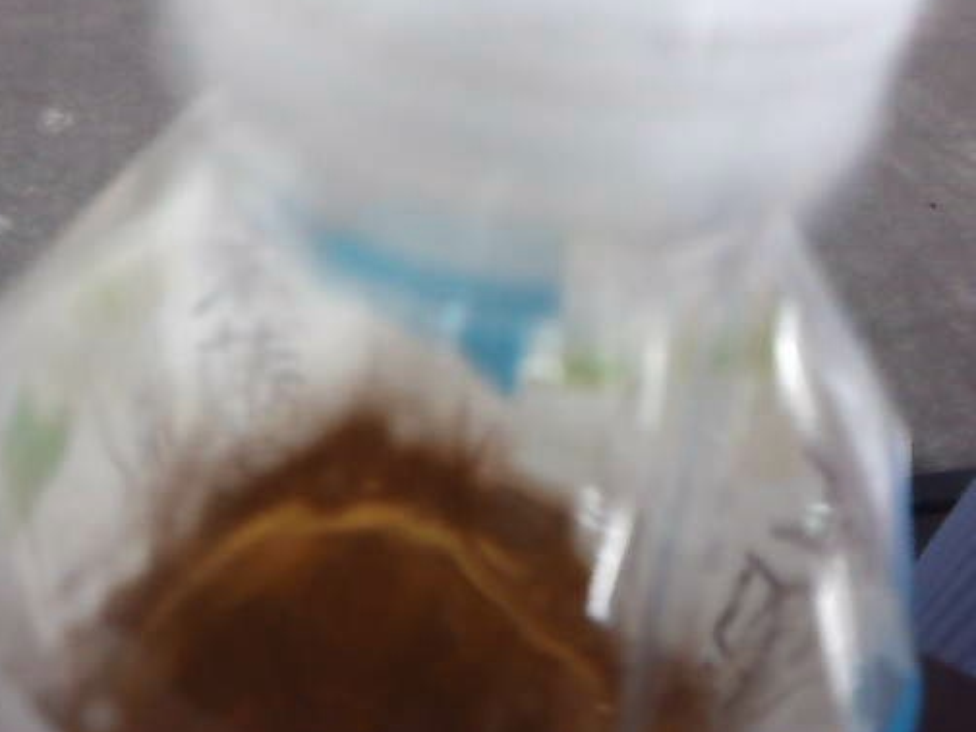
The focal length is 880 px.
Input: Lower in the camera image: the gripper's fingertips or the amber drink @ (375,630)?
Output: the amber drink @ (375,630)
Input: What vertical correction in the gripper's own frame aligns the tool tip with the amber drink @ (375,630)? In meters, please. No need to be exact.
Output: 0.06 meters down
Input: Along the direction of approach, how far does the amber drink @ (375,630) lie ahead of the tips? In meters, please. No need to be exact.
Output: about 0.06 meters
